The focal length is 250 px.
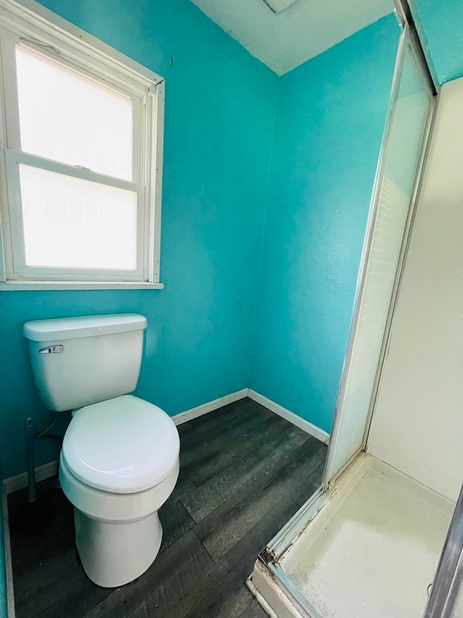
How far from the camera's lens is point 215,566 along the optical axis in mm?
916

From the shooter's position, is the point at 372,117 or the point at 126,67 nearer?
the point at 126,67

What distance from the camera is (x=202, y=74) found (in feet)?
4.27

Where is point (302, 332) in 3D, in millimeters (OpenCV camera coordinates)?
(485, 158, 1675)

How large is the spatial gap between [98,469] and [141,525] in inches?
12.6

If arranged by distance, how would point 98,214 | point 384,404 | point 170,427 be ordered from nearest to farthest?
point 170,427 < point 98,214 < point 384,404

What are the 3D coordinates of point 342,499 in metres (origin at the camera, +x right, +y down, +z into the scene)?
(0.54, 0.93, 1.20)

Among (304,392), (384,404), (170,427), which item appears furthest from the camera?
(304,392)

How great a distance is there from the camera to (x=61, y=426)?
118cm

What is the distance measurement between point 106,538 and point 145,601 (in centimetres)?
23

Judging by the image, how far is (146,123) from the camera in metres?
1.21

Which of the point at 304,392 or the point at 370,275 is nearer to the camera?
the point at 370,275

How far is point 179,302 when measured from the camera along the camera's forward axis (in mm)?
1488

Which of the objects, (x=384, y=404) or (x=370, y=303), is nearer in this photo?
(x=370, y=303)

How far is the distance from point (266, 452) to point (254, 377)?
62 centimetres

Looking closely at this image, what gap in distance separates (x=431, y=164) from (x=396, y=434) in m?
1.42

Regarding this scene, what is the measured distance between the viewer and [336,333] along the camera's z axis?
4.93 feet

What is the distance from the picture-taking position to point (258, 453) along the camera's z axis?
1.47 metres

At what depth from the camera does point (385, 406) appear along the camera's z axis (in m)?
1.43

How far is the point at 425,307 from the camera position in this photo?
4.13 feet

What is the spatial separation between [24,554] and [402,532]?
1529 mm

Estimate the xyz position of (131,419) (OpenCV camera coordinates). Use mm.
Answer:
(-393, 435, 966)

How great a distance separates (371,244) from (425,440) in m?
1.11
